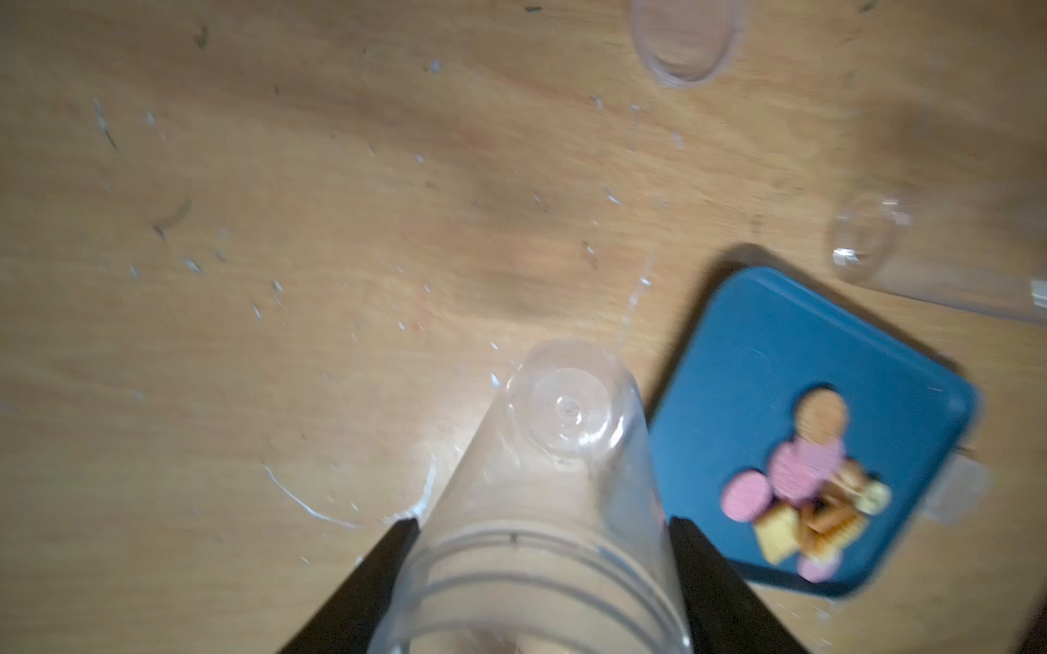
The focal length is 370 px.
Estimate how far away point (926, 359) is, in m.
0.301
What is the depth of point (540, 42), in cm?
18.9
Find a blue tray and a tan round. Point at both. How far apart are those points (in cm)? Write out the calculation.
Blue tray: at (776, 341), depth: about 27.0 cm
Tan round: at (819, 410), depth: about 28.8 cm
Gap in the image plane: about 6.9 cm
Depth gap = 28.8 - 27.0 = 1.8 cm
Distance = sqrt(gap in the image plane^2 + depth gap^2) = sqrt(6.9^2 + 1.8^2) = 7.1 cm
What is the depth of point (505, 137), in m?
0.197
